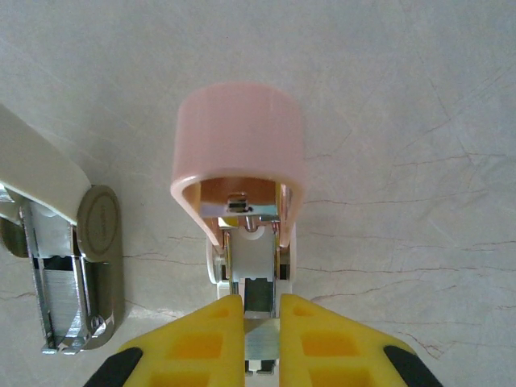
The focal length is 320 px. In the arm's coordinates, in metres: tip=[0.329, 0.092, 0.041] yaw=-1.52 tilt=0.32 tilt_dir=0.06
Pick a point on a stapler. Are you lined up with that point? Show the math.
Stapler: pixel (239, 145)
Going straight down, the gripper lands at: (259, 299)
Gap right in the picture ≈ -0.003 m
Gap up in the picture ≈ 0.048 m
Picture right, in the arm's axes = (cos(yaw), sin(yaw)) = (cos(-1.52), sin(-1.52)) = (0.051, -0.999)
Picture up, in the arm's axes = (-sin(yaw), cos(yaw)) = (0.999, 0.051)
Move = gap right × picture right + gap up × picture up = -0.003 × (0.051, -0.999) + 0.048 × (0.999, 0.051) = (0.048, 0.005) m
Goal = tip + move = (0.329, 0.092) + (0.048, 0.005) = (0.377, 0.097) m
Distance to move = √(0.048² + 0.005²) = 0.048 m
Lined up (within 0.02 m)? 0.048 ≥ 0.02, so no
